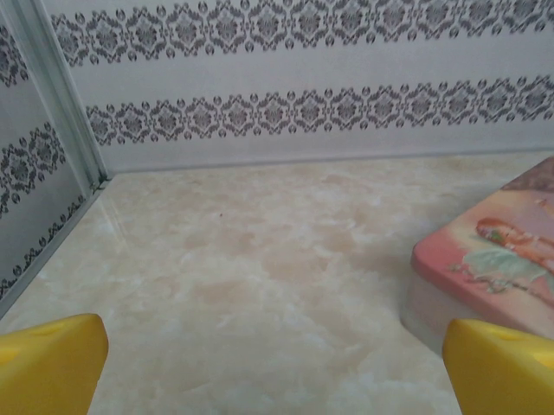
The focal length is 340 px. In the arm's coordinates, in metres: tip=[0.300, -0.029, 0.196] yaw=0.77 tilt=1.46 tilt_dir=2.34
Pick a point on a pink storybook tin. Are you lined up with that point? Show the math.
Pink storybook tin: pixel (486, 267)
Going straight down, the gripper lands: below the picture
Error right in the picture ≈ 0.146 m
Error up in the picture ≈ 0.118 m
Picture right, in the arm's axes = (cos(yaw), sin(yaw)) = (cos(0.77), sin(0.77)) = (0.718, 0.696)
Picture up, in the arm's axes = (-sin(yaw), cos(yaw)) = (-0.696, 0.718)
Move = error right × picture right + error up × picture up = 0.146 × (0.718, 0.696) + 0.118 × (-0.696, 0.718) = (0.023, 0.186) m
New position = tip + move = (0.300, -0.029) + (0.023, 0.186) = (0.323, 0.157) m
Length of the move = √(0.023² + 0.186²) = 0.187 m
Lined up (within 0.02 m)? 0.187 ≥ 0.02, so no
